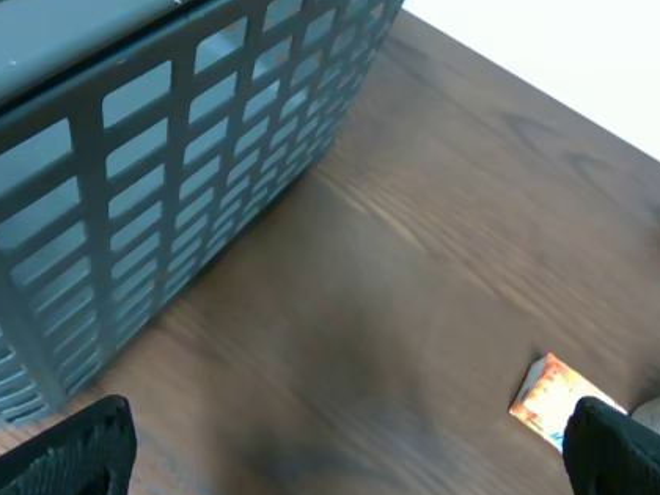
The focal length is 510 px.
**Question:** How far is the spot at pixel 365,2 from the spot at pixel 321,206? (Unit: centimeters) Answer in a sentence.
**Answer:** Measured in 3D, the distance from the spot at pixel 365,2 to the spot at pixel 321,206 is 20.1 centimeters.

**Question:** the depth at the spot at pixel 168,10? (Unit: centimeters) Answer in a sentence.
**Answer:** The range from the camera to the spot at pixel 168,10 is 10.8 centimeters.

**Question:** Depth check: is the spot at pixel 605,291 in front of the spot at pixel 21,255 from the camera's point of view? True or false?
**Answer:** false

**Question:** Between the spot at pixel 365,2 and the spot at pixel 157,300, which is nearer the lens? Answer in a sentence.
**Answer:** Of the spot at pixel 157,300 and the spot at pixel 365,2, the one in front from the camera's view is the spot at pixel 365,2.

